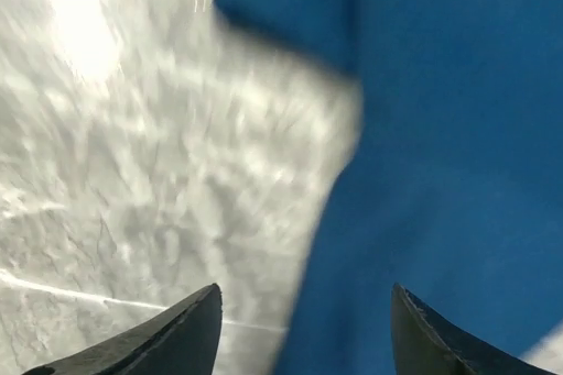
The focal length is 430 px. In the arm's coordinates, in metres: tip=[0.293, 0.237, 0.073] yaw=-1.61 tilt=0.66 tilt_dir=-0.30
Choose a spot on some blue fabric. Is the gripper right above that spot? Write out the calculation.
Blue fabric: pixel (500, 189)
Spot straight below the gripper: (285, 254)
Error right in the image ~ 0.102 m
Error up in the image ~ 0.029 m
Image right, in the arm's axes = (cos(yaw), sin(yaw)) = (cos(-1.61), sin(-1.61)) = (-0.039, -0.999)
Image up, in the arm's axes = (-sin(yaw), cos(yaw)) = (0.999, -0.039)
Move = error right * image right + error up * image up = 0.102 * (-0.039, -0.999) + 0.029 * (0.999, -0.039) = (0.025, -0.103) m
Target = tip + move = (0.293, 0.237) + (0.025, -0.103) = (0.318, 0.134) m
Distance to move = sqrt(0.025**2 + (-0.103)**2) = 0.106 m
Lined up (within 0.02 m)? 0.106 >= 0.02, so no
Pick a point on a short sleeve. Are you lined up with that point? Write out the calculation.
Short sleeve: pixel (306, 14)
Spot straight below the gripper: (285, 254)
Error right in the image ~ 0.009 m
Error up in the image ~ 0.100 m
Image right, in the arm's axes = (cos(yaw), sin(yaw)) = (cos(-1.61), sin(-1.61)) = (-0.039, -0.999)
Image up, in the arm's axes = (-sin(yaw), cos(yaw)) = (0.999, -0.039)
Move = error right * image right + error up * image up = 0.009 * (-0.039, -0.999) + 0.100 * (0.999, -0.039) = (0.100, -0.013) m
Target = tip + move = (0.293, 0.237) + (0.100, -0.013) = (0.393, 0.224) m
Distance to move = sqrt(0.100**2 + (-0.013)**2) = 0.101 m
Lined up (within 0.02 m)? 0.101 >= 0.02, so no
